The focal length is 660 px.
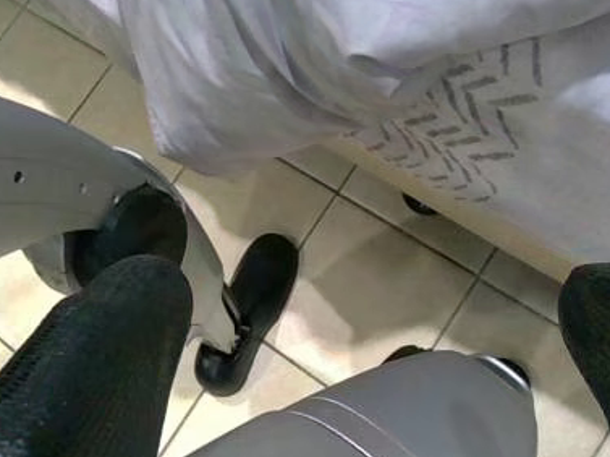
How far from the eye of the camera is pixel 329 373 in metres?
0.73

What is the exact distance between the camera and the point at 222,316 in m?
0.66

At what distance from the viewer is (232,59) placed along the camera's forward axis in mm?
338

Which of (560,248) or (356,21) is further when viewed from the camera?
(560,248)

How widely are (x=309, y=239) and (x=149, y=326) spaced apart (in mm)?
699

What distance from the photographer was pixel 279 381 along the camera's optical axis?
744 mm

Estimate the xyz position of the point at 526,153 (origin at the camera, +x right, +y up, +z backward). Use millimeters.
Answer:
(125, 42, -362)

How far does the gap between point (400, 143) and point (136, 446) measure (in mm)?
405

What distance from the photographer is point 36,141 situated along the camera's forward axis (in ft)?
1.09

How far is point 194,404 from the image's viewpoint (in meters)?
0.78

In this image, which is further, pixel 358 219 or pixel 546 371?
pixel 358 219

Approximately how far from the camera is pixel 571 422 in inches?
25.17

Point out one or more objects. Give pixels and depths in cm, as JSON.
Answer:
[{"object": "tiled floor", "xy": [355, 264], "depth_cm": 75.6}]

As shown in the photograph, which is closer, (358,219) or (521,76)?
(521,76)

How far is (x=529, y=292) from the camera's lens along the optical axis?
26.99 inches

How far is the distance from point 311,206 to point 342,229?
0.05 metres

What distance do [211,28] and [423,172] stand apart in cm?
20.6

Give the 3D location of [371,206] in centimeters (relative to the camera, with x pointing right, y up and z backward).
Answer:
(7.9, 2.5, -77.0)
